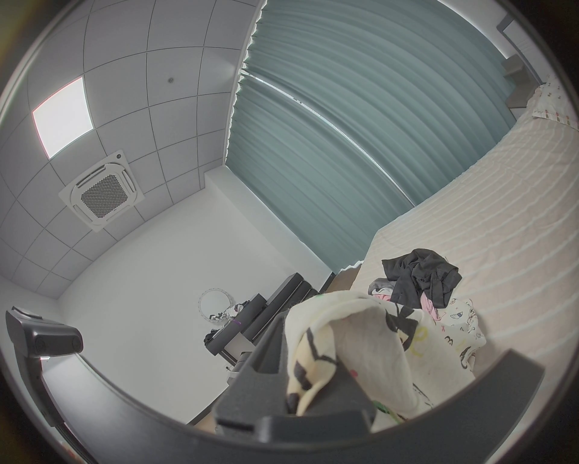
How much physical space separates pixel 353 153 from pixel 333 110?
1.501 ft

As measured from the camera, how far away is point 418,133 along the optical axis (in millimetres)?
894

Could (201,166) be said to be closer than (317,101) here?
No

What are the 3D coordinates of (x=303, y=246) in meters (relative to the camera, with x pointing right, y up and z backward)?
(0.231, -0.236, -2.633)

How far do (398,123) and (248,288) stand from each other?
2.714 m

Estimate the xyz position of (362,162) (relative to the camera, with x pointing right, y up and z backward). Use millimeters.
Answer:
(710, 670, -1356)

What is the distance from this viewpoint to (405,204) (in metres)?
1.301

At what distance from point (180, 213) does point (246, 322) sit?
2.132 metres

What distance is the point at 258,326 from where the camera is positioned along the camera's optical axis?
5.896 ft

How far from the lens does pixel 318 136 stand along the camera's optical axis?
146.5cm

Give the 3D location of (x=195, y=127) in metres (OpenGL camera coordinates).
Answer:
(-1.296, 1.434, -1.699)

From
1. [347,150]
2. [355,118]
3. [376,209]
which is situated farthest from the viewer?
[376,209]

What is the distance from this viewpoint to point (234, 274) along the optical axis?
2327 millimetres

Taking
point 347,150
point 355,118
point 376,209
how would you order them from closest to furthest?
point 355,118, point 347,150, point 376,209

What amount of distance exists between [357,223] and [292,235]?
1.168 metres

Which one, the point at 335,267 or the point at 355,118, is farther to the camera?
the point at 335,267

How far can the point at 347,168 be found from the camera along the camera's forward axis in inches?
58.67

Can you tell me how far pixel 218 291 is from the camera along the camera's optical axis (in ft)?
6.977

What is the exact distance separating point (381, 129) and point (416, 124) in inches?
11.94

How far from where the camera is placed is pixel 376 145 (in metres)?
1.183

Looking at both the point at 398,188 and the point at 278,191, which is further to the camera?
the point at 278,191

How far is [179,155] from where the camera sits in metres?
1.829

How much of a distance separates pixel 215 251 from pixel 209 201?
39.43 inches
